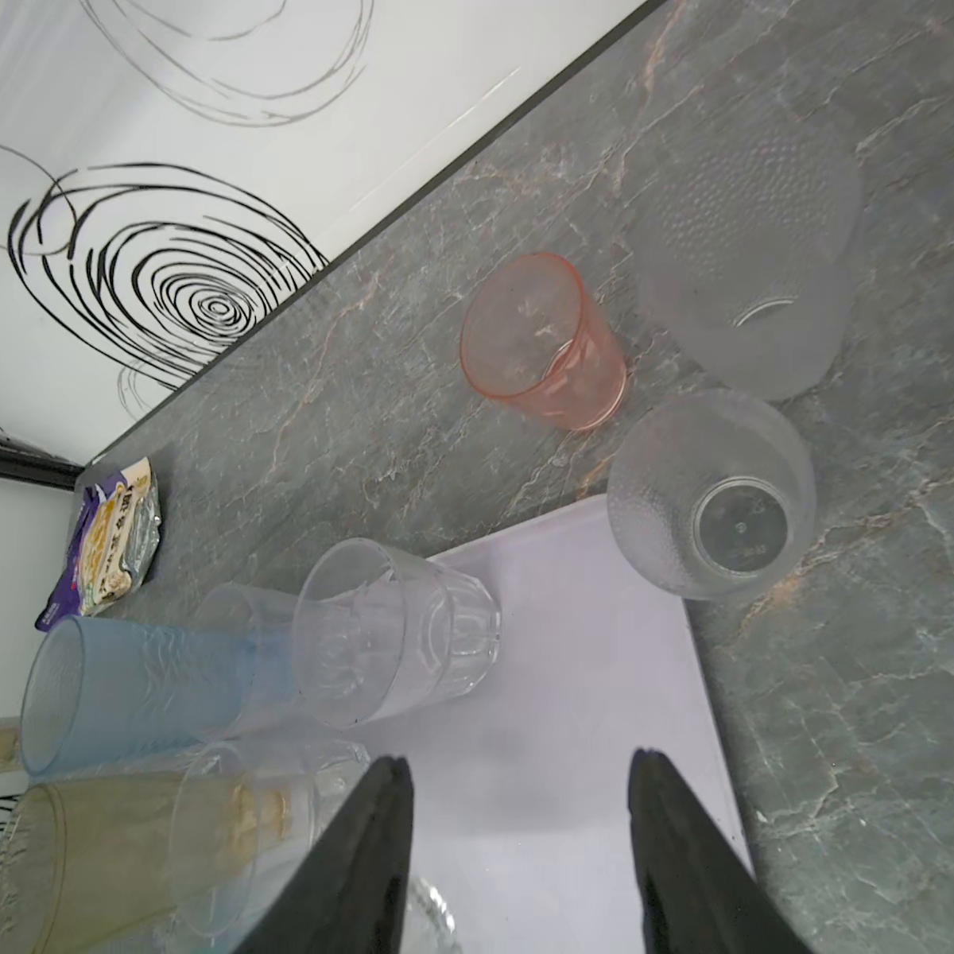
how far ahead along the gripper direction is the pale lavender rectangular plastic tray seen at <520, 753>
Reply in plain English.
Counting only the direction the gripper points, the pale lavender rectangular plastic tray seen at <520, 753> is ahead of the jaw tips by 0.136m.
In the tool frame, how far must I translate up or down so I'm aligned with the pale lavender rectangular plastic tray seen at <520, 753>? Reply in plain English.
The up/down offset of the pale lavender rectangular plastic tray seen at <520, 753> from the tool axis, in the gripper frame, is 0.171m down.
